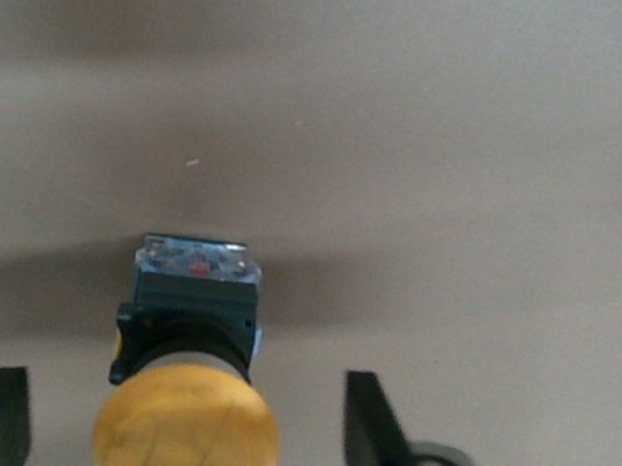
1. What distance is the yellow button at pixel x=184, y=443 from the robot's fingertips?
Around 3.6 cm, I'd say.
